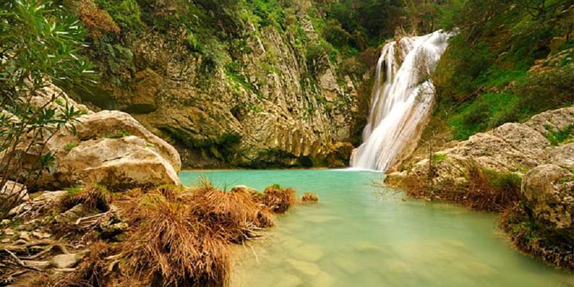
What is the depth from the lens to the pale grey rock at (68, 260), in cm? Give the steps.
Edge pixels: (50, 263), (83, 258)
Real size across the line of sight ≈ 26.7 cm
Size in the image = √((83 - 50)² + (263 - 258)²) = 33 px
Focal length ≈ 240 px
Depth = focal length · real size / size in the image = 240 · 26.7 / 33 = 194.2 cm
